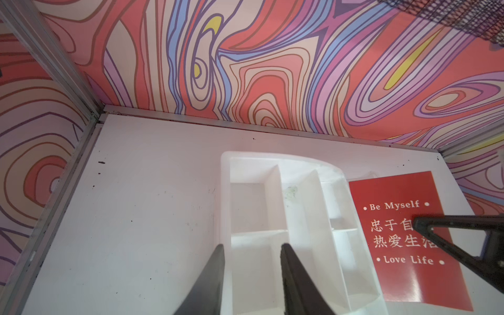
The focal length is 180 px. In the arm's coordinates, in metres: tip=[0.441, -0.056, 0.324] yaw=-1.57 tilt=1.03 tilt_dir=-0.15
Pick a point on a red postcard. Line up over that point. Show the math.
Red postcard: pixel (419, 272)
Spot straight below the gripper: (215, 265)
Gap right in the image ~ 0.241 m
Gap up in the image ~ -0.011 m
Image right, in the arm's axes = (cos(yaw), sin(yaw)) = (cos(-1.57), sin(-1.57)) = (0.001, -1.000)
Image up, in the arm's axes = (-sin(yaw), cos(yaw)) = (1.000, 0.001)
Move = gap right * image right + gap up * image up = 0.241 * (0.001, -1.000) + (-0.011) * (1.000, 0.001) = (-0.011, -0.241) m
Goal = tip + move = (0.441, -0.056) + (-0.011, -0.241) = (0.430, -0.297) m
Length of the move = sqrt((-0.011)**2 + (-0.241)**2) = 0.241 m
Lined up before moving (within 0.02 m)? 0.241 >= 0.02, so no
